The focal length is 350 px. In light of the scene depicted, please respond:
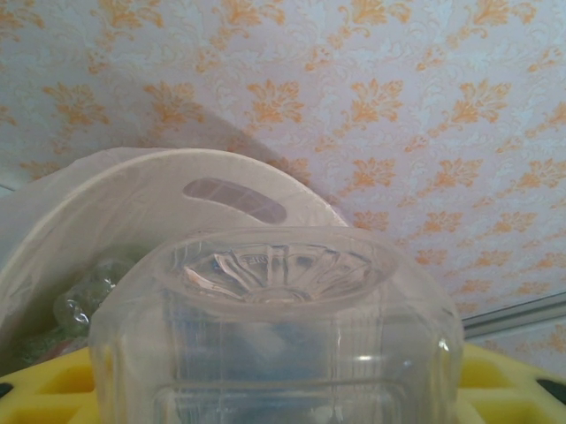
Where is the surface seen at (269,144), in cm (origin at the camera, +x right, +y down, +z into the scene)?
(-1.0, -7.2, 36.4)

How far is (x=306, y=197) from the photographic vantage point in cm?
26.9

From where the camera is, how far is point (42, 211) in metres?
0.135

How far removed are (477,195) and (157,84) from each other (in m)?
0.377

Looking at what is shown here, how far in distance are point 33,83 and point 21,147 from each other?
95mm

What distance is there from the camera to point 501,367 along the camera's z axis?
66mm

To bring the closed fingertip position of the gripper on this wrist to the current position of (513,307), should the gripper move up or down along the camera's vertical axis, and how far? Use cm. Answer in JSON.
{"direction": "down", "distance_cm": 14.6}

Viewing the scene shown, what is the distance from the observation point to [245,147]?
1.209 feet

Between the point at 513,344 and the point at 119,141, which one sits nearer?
the point at 119,141

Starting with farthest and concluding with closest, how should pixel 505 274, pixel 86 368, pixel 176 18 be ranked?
pixel 505 274 → pixel 176 18 → pixel 86 368

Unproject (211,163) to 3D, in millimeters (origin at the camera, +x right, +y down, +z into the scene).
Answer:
(-44, -32, 226)

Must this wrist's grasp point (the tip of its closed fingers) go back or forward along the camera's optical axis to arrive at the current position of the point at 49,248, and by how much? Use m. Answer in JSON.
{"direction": "forward", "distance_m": 0.063}

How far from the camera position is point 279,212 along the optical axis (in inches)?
11.16

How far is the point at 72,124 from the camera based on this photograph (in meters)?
0.348

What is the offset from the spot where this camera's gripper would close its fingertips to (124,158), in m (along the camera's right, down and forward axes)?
(-0.078, -0.062, 0.078)

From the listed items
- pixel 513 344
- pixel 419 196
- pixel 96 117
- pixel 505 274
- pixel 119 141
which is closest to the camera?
pixel 96 117

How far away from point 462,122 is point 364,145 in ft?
0.308

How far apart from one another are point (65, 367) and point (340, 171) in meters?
0.351

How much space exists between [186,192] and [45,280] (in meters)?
0.100

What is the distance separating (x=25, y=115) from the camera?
34.0 centimetres

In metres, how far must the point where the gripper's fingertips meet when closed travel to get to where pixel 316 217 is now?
0.191

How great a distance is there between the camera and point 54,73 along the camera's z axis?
30.5 cm

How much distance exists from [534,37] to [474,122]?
0.082m

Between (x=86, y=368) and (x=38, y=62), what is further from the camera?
(x=38, y=62)

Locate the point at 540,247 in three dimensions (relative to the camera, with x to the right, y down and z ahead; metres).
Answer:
(0.382, 0.051, 0.503)

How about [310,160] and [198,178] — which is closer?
[198,178]

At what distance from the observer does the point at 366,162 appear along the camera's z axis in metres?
0.380
